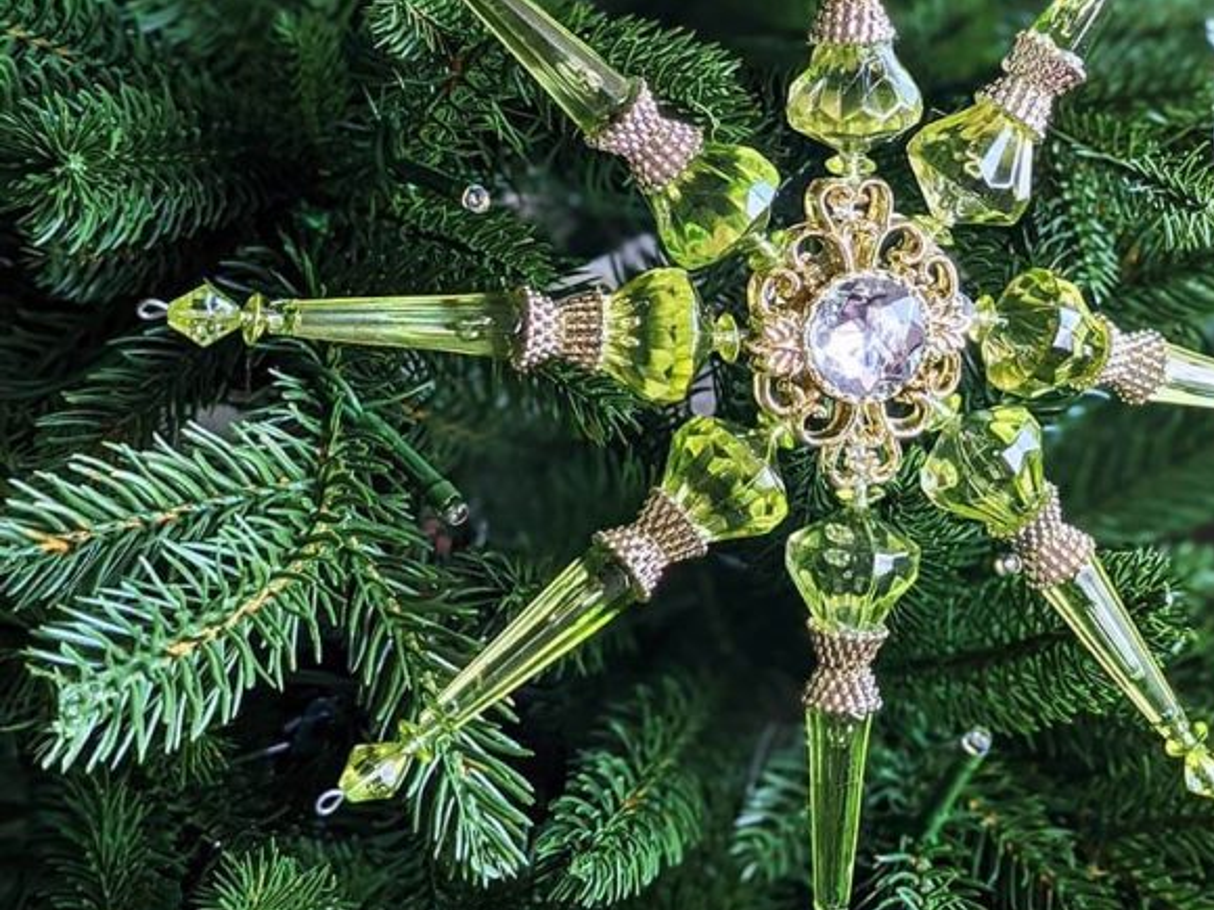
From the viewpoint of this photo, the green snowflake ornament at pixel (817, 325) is 38.5 cm away.
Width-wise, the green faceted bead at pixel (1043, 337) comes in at 1.8 cm.
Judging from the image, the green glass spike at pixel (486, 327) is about 7.5 cm long.
